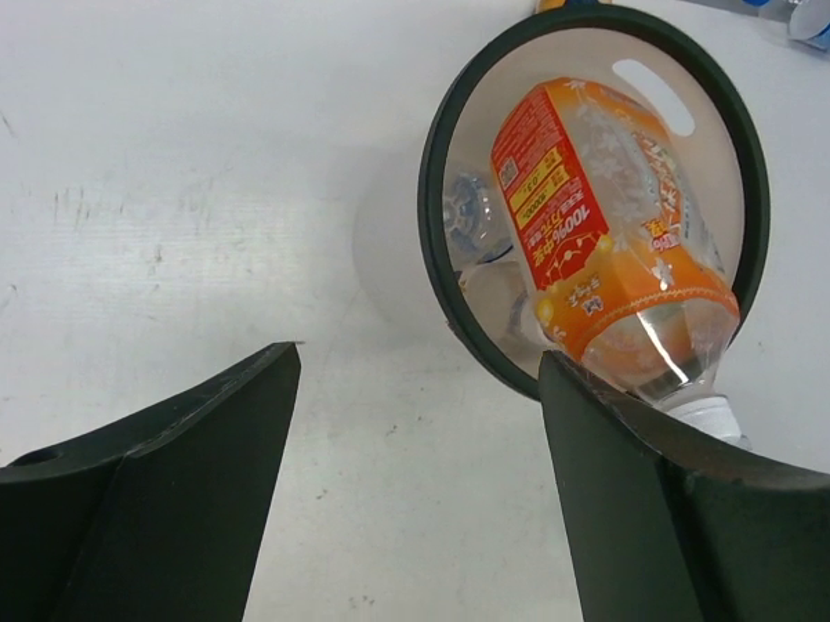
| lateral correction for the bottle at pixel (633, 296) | right |
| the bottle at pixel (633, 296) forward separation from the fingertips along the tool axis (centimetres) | 5.8 |
